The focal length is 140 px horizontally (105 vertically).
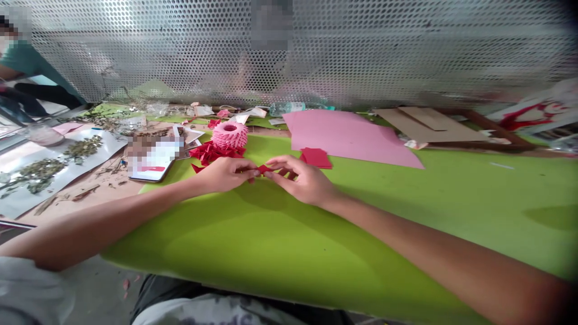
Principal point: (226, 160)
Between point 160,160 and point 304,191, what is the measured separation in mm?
305

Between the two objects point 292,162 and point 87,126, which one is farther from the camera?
point 87,126

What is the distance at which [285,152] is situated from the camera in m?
0.380

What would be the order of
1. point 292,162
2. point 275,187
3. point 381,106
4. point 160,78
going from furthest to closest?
1. point 160,78
2. point 381,106
3. point 275,187
4. point 292,162

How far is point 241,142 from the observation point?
1.257ft

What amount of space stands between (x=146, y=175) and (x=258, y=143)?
0.301m

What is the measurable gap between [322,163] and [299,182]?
159 mm

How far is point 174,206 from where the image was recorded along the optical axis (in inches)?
9.34

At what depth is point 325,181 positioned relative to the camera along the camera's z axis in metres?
0.234

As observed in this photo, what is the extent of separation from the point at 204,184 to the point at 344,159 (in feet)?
1.157

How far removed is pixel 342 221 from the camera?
23.8cm

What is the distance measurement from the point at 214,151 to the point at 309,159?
0.235 meters

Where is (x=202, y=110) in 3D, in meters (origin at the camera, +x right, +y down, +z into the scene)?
(-0.088, -0.237, 0.517)

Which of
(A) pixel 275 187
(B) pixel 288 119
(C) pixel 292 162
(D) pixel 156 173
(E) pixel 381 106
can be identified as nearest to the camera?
(C) pixel 292 162

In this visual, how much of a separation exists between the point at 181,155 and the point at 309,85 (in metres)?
0.790

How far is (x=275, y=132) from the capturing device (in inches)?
17.85

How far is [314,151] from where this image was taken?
14.76 inches

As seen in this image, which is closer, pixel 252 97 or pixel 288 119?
pixel 288 119

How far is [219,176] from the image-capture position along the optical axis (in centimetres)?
23.0

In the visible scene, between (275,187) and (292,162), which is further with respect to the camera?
(275,187)

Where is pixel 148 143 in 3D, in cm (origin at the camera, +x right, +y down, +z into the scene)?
(-22.1, -6.2, 40.9)

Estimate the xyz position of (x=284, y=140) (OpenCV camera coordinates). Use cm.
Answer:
(16.8, -7.8, 42.1)

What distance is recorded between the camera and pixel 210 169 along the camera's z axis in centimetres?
24.5
